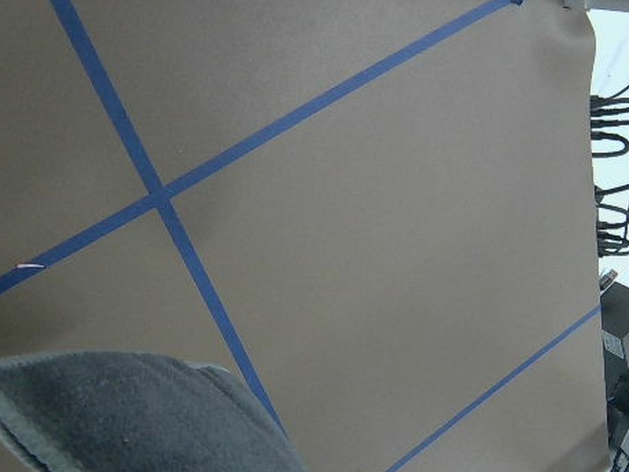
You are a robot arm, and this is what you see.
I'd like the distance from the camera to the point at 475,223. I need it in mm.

590 mm.

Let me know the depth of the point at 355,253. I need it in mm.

525 mm.

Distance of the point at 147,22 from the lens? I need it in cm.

36.9 cm.

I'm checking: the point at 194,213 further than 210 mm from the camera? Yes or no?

Yes.

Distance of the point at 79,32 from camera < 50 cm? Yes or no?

Yes.

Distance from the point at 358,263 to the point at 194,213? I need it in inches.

6.2 in.

